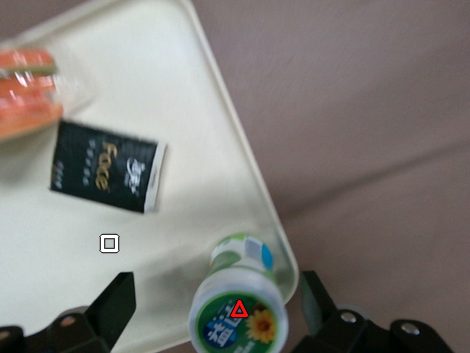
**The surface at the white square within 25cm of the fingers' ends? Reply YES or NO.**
YES

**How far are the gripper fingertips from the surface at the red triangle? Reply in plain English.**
Distance from the fingertips to the surface at the red triangle: 2.0cm.

